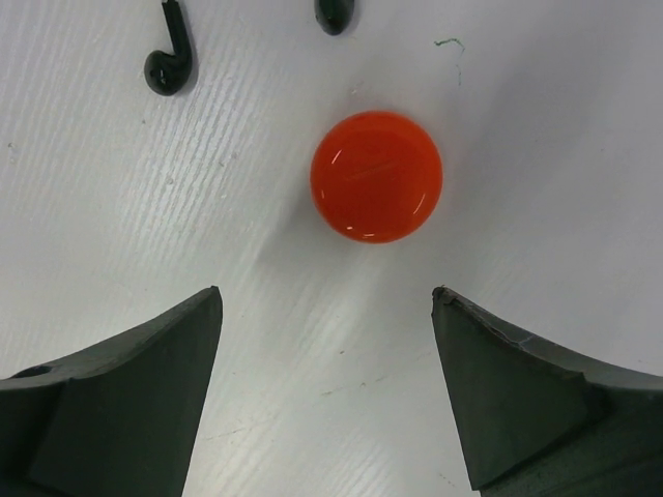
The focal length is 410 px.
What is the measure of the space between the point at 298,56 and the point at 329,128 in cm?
2.8

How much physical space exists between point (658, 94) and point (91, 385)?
19.9 cm

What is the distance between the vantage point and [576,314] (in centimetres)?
18.0

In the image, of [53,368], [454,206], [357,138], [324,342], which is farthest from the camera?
[324,342]

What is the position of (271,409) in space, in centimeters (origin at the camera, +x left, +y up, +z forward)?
(3.0, -8.0, 20.3)

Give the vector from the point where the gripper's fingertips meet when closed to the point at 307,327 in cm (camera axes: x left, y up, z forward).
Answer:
(0.9, -1.9, 3.7)

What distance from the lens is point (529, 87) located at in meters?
0.150

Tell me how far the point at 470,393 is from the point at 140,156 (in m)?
0.148

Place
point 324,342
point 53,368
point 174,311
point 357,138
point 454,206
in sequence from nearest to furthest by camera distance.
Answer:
point 53,368 → point 174,311 → point 357,138 → point 454,206 → point 324,342

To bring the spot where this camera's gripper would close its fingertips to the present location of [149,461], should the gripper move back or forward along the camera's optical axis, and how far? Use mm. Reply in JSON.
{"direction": "back", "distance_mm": 60}

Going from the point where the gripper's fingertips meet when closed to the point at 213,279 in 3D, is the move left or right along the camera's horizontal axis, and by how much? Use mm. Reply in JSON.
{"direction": "left", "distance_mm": 50}

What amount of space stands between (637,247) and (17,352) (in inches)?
11.39

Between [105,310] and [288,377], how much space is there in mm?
91

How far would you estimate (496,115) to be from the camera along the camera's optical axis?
0.153 meters

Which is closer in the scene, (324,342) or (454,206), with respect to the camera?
(454,206)

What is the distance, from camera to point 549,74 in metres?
0.148

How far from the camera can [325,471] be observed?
21.6 cm

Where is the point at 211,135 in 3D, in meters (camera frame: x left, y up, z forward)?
(0.047, 0.045, 0.159)

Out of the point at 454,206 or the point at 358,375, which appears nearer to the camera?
the point at 454,206

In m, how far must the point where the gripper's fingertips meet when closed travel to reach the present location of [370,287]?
0.035

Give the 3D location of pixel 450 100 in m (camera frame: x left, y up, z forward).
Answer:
(-0.045, 0.056, 0.152)

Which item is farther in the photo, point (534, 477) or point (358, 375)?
point (358, 375)

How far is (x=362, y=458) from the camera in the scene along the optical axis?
212 mm

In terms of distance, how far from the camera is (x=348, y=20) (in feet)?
0.452

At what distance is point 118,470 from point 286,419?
0.136m

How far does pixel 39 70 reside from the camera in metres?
0.153

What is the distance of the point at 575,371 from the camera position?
2.92 inches
